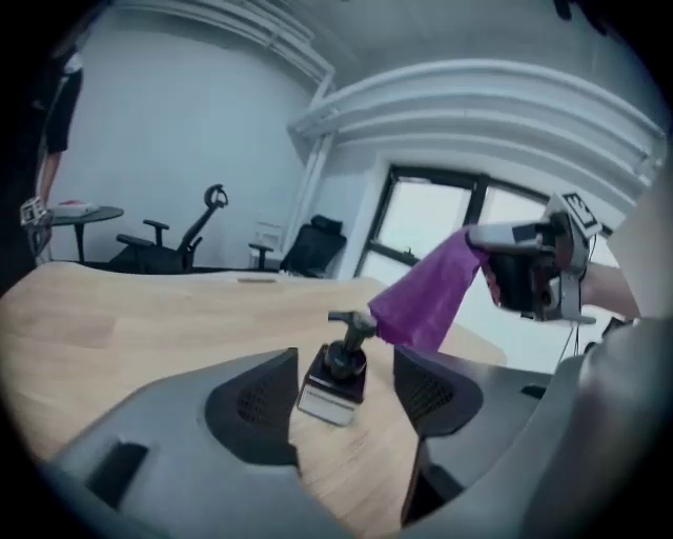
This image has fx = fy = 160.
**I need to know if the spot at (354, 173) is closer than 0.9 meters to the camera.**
No

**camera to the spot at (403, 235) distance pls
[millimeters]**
1471

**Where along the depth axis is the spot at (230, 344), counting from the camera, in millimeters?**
201

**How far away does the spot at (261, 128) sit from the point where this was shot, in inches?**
51.8

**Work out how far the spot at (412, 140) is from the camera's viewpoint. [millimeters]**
1067

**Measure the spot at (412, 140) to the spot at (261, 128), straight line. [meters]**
1.589

